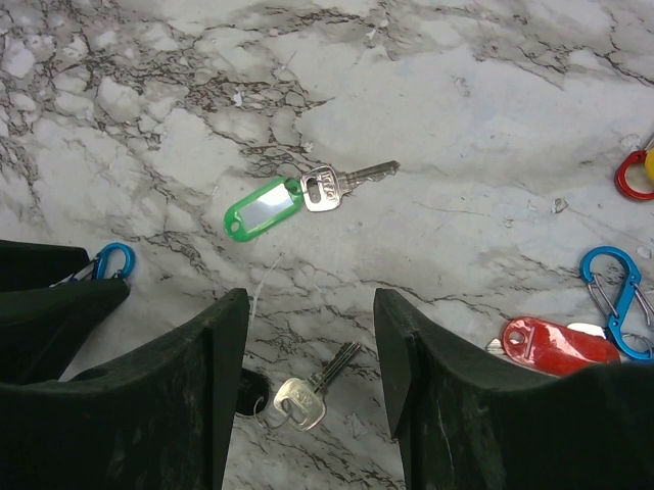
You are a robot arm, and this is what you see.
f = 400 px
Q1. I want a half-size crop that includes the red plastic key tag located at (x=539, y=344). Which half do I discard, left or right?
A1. left

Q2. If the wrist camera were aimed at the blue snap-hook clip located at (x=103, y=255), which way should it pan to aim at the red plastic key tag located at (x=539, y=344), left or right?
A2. right

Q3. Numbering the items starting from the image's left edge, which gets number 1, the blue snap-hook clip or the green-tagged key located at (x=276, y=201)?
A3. the blue snap-hook clip

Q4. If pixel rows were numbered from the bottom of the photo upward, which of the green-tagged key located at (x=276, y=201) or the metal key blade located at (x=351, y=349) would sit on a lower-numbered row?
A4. the metal key blade

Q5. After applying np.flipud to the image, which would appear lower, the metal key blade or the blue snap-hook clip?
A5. the blue snap-hook clip

